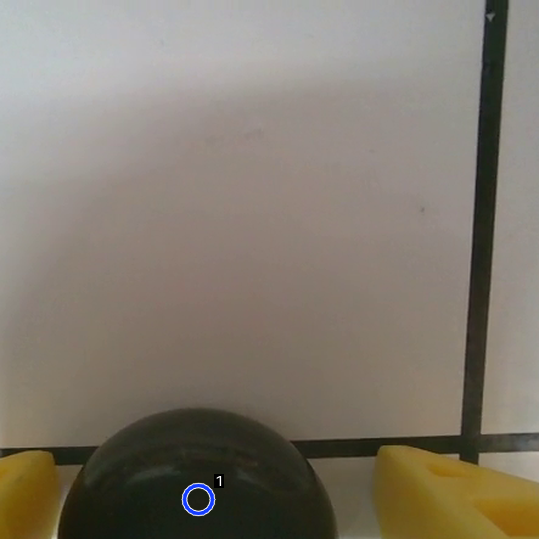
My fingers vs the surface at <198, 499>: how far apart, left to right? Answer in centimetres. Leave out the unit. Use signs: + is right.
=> -0.3
